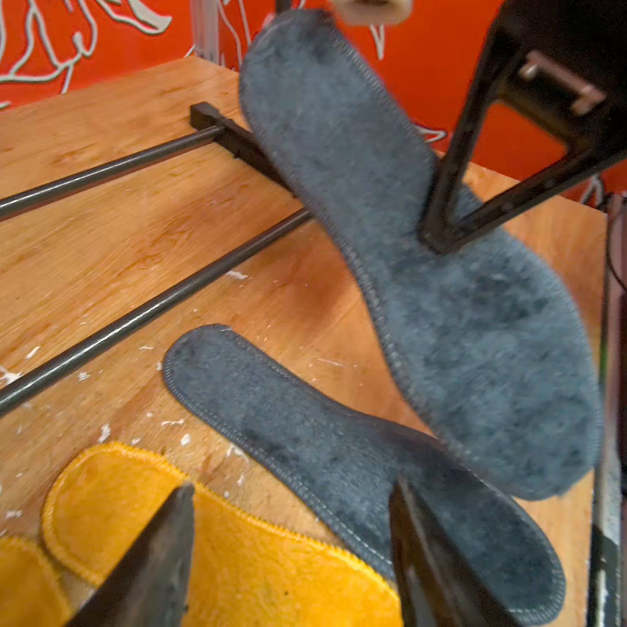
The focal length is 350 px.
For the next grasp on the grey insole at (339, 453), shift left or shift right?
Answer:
Confirmed: right.
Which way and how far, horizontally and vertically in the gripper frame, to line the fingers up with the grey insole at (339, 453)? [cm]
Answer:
Move 3.8 cm right and 8.8 cm down.
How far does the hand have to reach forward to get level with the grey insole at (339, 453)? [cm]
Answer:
The grey insole at (339, 453) is 9.3 cm ahead.
